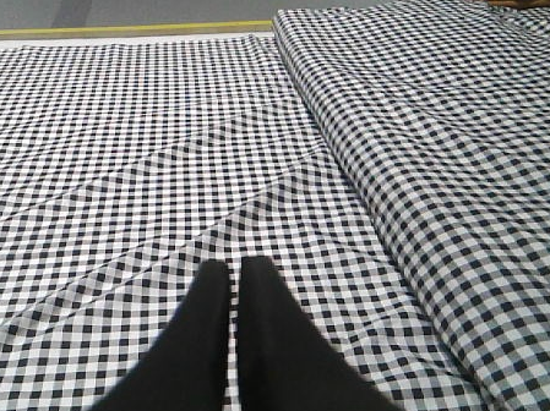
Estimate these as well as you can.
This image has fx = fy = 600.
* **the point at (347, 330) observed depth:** 693 millimetres
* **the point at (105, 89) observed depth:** 1197 millimetres
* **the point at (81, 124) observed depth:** 1076 millimetres
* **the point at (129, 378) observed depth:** 76 millimetres
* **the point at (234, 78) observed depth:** 1239 millimetres
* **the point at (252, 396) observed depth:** 102 millimetres
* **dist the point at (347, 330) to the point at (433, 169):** 258 millimetres
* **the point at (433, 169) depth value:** 816 millimetres
